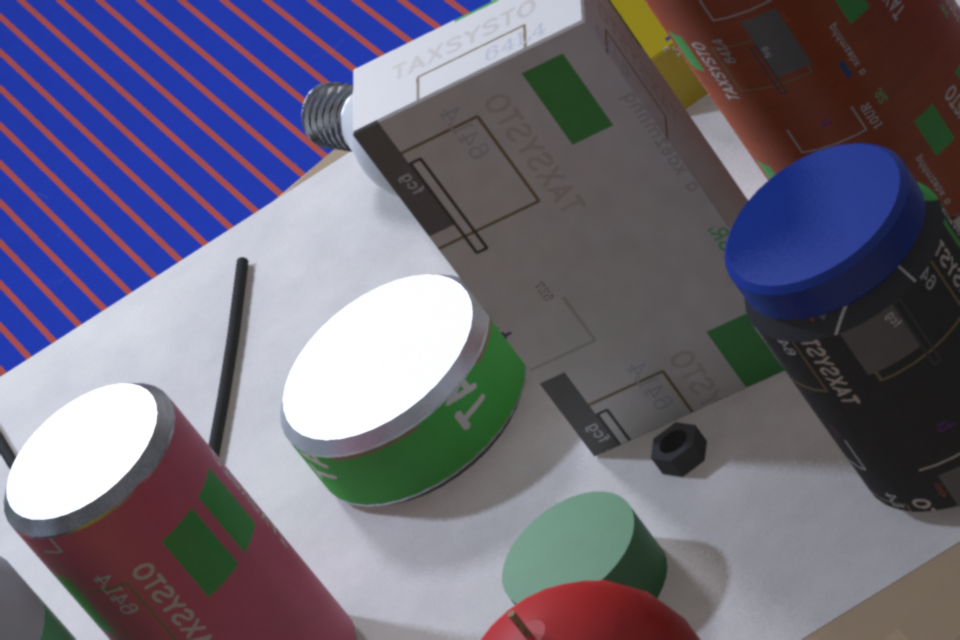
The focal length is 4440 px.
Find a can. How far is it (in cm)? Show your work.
Position in the image: (401, 391)
Opposite edges: (307, 463), (493, 323)
Size in the image = √((493 − 307)² + (463 − 323)²) = 233 px
Physical size ≈ 8.1 cm
Distance = focal length × physical size / size in the image = 4440 × 8.1 / 233 = 154.4 cm
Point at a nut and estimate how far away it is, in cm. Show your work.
Position in the image: (679, 449)
Opposite edges: (657, 465), (700, 433)
Size in the image = √((700 − 657)² + (465 − 433)²) = 54 px
Physical size ≈ 1.8 cm
Distance = focal length × physical size / size in the image = 4440 × 1.8 / 54 = 148.0 cm
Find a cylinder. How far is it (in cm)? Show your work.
Position in the image: (584, 548)
Opposite edges: (509, 550), (657, 542)
Size in the image = √((657 − 509)² + (550 − 542)²) = 148 px
Physical size ≈ 5.0 cm
Distance = focal length × physical size / size in the image = 4440 × 5.0 / 148 = 150.0 cm
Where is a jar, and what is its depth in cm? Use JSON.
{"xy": [862, 312], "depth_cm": 133.2}
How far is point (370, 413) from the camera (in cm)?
152.7
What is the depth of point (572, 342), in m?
1.47
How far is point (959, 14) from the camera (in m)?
1.48
